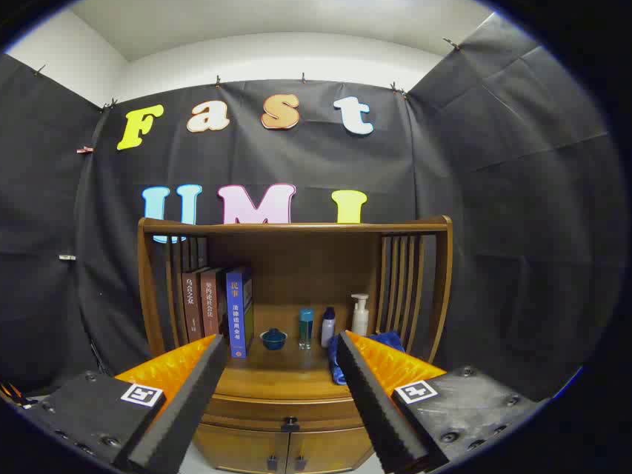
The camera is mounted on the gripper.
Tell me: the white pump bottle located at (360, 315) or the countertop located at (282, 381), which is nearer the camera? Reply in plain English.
The closer one is the countertop.
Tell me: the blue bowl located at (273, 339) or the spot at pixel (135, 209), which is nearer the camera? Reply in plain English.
The closer one is the blue bowl located at (273, 339).
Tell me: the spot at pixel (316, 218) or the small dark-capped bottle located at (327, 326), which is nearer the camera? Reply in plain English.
The closer one is the small dark-capped bottle located at (327, 326).
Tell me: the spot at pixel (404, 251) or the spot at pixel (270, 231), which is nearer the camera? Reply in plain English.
The closer one is the spot at pixel (270, 231).
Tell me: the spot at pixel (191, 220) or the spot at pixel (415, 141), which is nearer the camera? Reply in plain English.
The closer one is the spot at pixel (191, 220).
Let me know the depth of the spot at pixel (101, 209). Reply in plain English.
It's about 0.876 m away.
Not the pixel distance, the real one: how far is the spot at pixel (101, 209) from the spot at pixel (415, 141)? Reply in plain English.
Roughly 1.700 m in a straight line.
